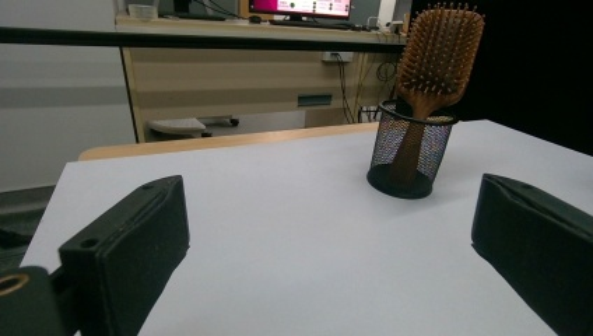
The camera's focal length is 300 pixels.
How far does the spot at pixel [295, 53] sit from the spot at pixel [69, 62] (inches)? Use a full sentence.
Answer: In the real scene, the spot at pixel [69, 62] and the spot at pixel [295, 53] are separated by 37.3 in, point to point.
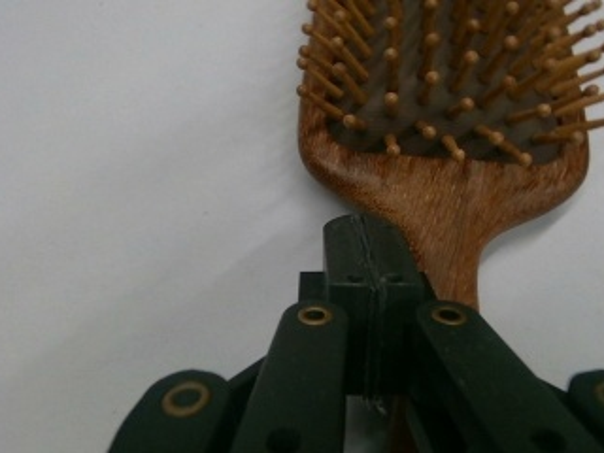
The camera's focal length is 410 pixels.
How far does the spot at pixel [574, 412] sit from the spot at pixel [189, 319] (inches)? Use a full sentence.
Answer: In the real scene, the spot at pixel [189, 319] and the spot at pixel [574, 412] are separated by 3.5 in, point to point.
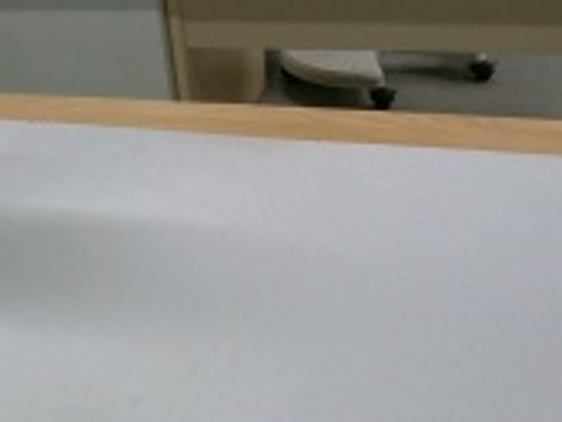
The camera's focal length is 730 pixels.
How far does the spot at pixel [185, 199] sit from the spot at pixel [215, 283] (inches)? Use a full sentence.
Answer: In the real scene, the spot at pixel [215, 283] and the spot at pixel [185, 199] are separated by 3.1 in, point to point.
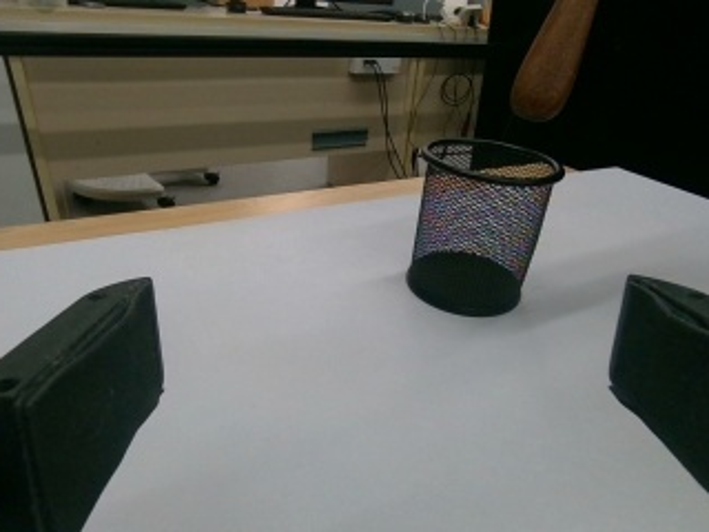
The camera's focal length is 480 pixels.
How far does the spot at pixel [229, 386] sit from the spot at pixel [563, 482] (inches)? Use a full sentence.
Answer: In the real scene, the spot at pixel [563, 482] and the spot at pixel [229, 386] are separated by 6.5 in, point to point.
